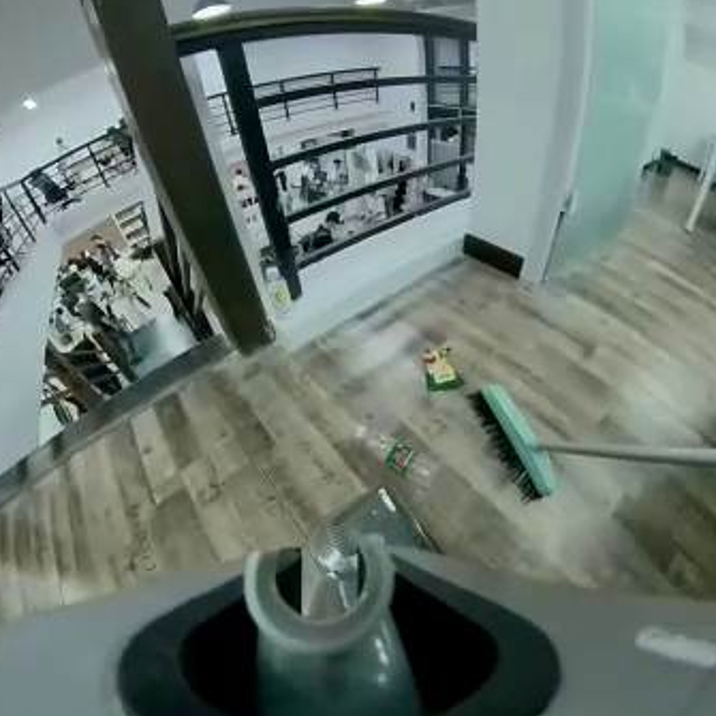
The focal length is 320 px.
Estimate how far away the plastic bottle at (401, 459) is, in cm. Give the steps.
True size ≈ 23.6 cm
Edges: (354, 434), (432, 475)
Size in pixels = √((432 - 354)² + (475 - 434)²) = 88 px
Depth = focal length × true size / size in pixels = 320 × 23.6 / 88 = 85.8 cm
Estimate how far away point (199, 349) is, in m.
1.25
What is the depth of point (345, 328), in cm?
119.4
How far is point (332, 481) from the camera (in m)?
0.83
